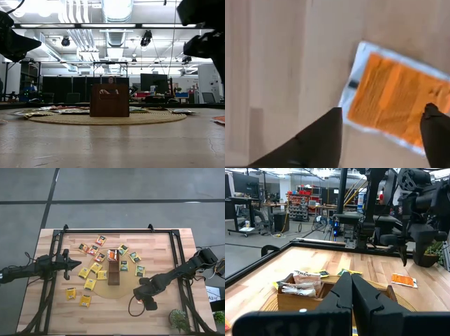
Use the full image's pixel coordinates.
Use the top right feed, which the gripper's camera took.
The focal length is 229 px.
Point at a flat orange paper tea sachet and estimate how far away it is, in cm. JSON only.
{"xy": [399, 101], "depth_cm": 16.8}
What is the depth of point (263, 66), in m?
0.183
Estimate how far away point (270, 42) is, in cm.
17.8
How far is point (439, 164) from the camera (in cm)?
8.6
